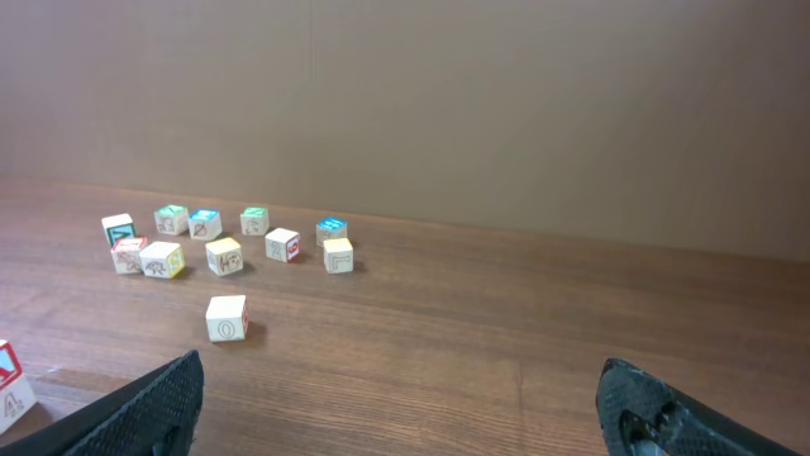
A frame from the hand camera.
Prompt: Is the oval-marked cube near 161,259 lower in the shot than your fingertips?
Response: No

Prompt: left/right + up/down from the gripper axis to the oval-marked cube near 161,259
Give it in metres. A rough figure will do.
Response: Left by 0.26m; down by 0.15m

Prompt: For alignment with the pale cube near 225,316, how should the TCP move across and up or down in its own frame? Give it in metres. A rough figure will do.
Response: Left by 0.16m; down by 0.15m

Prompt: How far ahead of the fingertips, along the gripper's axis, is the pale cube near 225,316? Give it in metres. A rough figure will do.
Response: 0.22m

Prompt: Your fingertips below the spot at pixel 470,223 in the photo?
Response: Yes

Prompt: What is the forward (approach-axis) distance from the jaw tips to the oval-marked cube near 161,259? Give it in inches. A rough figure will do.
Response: 12in

